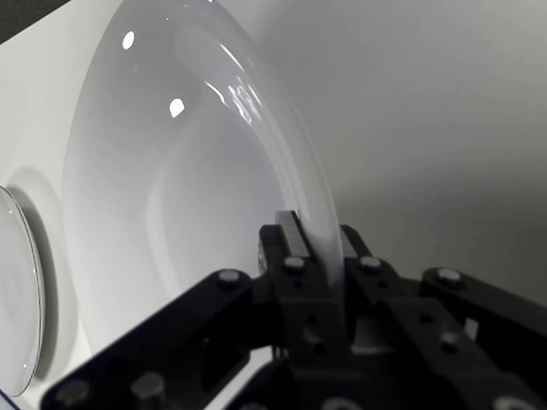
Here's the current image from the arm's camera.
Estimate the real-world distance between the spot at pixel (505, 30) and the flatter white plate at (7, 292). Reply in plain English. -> The segment joining the spot at pixel (505, 30) and the flatter white plate at (7, 292) has a length of 21.8 inches.
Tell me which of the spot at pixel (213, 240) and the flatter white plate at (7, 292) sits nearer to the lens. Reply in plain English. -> Between the spot at pixel (213, 240) and the flatter white plate at (7, 292), the lens is nearest to the spot at pixel (213, 240).
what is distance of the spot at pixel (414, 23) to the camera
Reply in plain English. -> The spot at pixel (414, 23) is at a depth of 8.7 inches.
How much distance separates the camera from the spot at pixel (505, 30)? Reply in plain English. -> The distance from the camera to the spot at pixel (505, 30) is 7.9 inches.
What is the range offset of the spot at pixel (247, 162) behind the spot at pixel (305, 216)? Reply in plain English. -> The front-to-back separation from the spot at pixel (305, 216) back to the spot at pixel (247, 162) is 2.7 inches.
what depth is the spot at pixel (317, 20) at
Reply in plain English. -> The depth at the spot at pixel (317, 20) is 10.0 inches.
